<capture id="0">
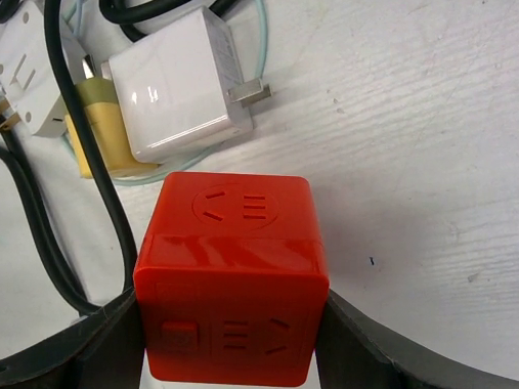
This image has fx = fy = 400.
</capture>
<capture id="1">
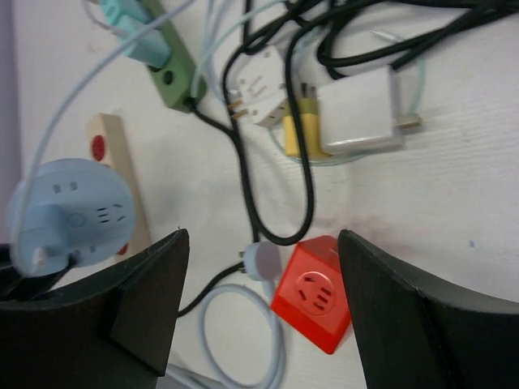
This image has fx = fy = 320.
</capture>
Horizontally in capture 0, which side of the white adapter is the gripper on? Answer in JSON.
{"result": "right"}

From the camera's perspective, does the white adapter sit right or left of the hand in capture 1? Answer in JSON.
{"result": "right"}

